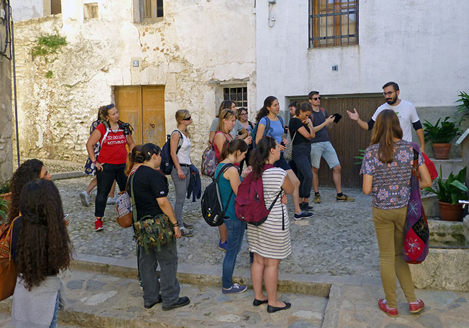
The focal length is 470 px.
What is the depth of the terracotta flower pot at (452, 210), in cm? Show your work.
Endpoints: (439, 211), (463, 211)
True size ≈ 26.5 cm
Apparent size = 463 − 439 = 24 px
Depth = focal length × true size ÷ apparent size = 470 × 26.5 ÷ 24 = 519.0 cm
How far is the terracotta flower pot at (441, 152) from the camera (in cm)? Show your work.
Endpoints: (432, 145), (451, 145)
True size ≈ 34.6 cm
Apparent size = 451 − 432 = 19 px
Depth = focal length × true size ÷ apparent size = 470 × 34.6 ÷ 19 = 855.9 cm
